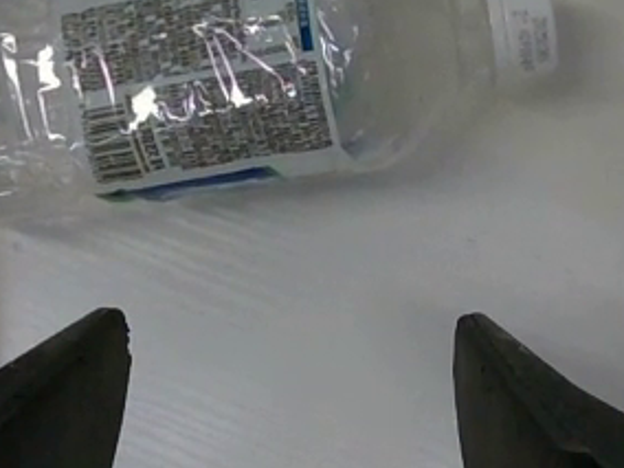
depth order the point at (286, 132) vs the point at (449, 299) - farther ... the point at (449, 299)
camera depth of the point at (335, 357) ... 11.3 inches
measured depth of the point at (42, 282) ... 11.9 inches
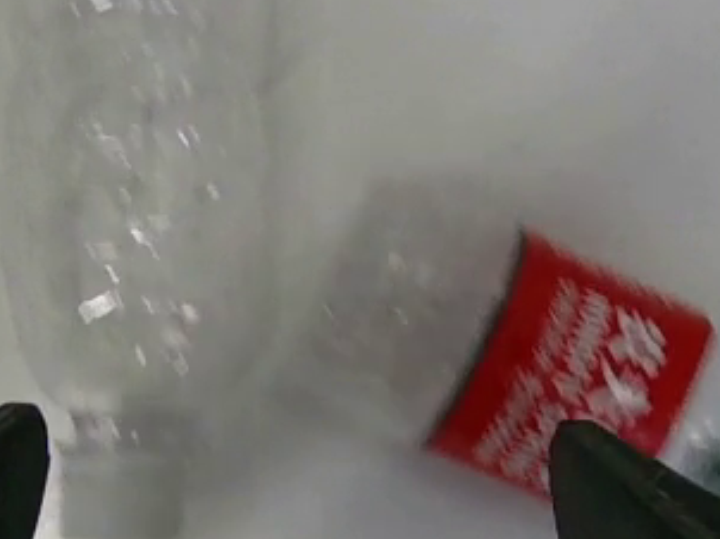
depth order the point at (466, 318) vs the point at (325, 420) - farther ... the point at (325, 420)
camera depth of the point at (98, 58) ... 10.7 inches
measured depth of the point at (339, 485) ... 10.2 inches
